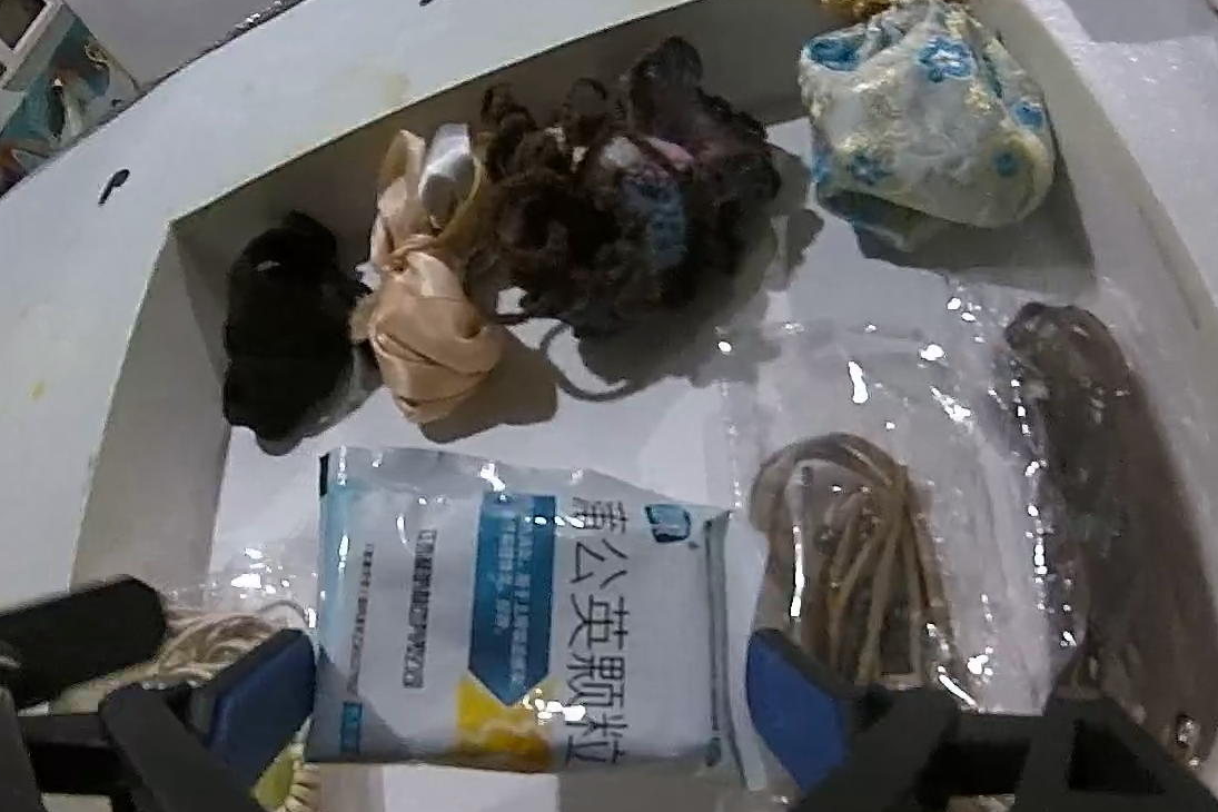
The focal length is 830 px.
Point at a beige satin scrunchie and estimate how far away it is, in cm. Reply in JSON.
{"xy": [422, 290], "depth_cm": 24.1}
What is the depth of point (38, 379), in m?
0.418
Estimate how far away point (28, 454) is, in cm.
38.6
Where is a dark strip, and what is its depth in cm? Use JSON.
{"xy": [1096, 466], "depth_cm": 15.7}
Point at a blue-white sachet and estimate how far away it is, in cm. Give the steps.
Location: (516, 611)
Opposite edges: (319, 604), (732, 623)
Size in the image = √((732 - 319)² + (623 - 604)²) = 413 px
Real size ≈ 6.9 cm
Distance from the camera = focal length × real size / size in the image = 830 × 6.9 / 413 = 13.9 cm
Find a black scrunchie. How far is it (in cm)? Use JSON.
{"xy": [280, 334], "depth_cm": 27.1}
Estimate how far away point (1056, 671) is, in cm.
15.0
